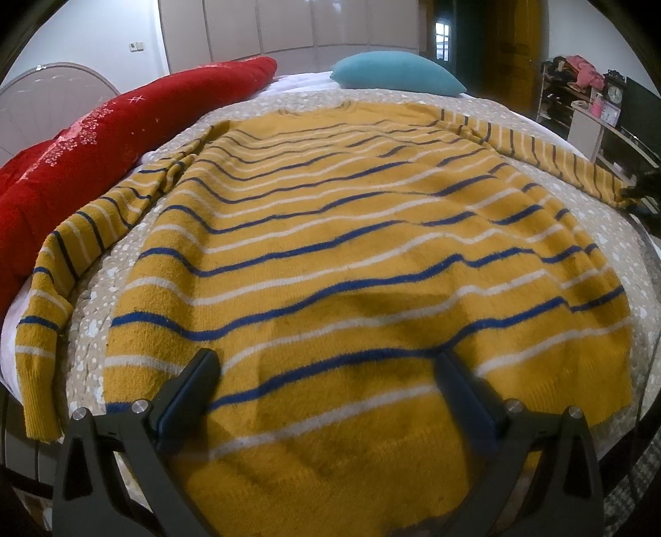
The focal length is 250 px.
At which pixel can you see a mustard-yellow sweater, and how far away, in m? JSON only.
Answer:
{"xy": [351, 256], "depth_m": 0.139}

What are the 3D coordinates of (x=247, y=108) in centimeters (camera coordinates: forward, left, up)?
(44.9, 17.6, 36.8)

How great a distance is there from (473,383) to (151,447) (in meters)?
0.10

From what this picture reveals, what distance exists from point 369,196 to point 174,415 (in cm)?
17.3

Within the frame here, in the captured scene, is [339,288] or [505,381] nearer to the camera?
[505,381]

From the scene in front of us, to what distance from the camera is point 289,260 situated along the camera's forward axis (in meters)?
0.14

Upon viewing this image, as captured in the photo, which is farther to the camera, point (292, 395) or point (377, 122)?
point (377, 122)

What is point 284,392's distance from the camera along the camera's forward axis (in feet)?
0.29

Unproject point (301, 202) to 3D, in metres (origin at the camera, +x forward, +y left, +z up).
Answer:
(0.183, 0.020, 0.055)

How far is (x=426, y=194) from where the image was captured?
0.18 meters

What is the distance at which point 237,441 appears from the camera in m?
0.08

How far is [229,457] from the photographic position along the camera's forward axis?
0.236 ft

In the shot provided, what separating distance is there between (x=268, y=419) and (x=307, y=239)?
10.4 centimetres

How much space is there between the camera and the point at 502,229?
0.469 feet

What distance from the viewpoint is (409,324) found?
0.11m

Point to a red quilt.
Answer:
(83, 145)

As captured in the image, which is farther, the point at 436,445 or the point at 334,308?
the point at 334,308

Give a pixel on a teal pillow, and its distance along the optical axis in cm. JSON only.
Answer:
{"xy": [397, 79], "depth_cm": 57.7}

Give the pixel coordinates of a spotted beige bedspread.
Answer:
[599, 231]

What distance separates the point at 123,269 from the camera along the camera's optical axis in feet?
0.52

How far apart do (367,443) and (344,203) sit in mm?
149
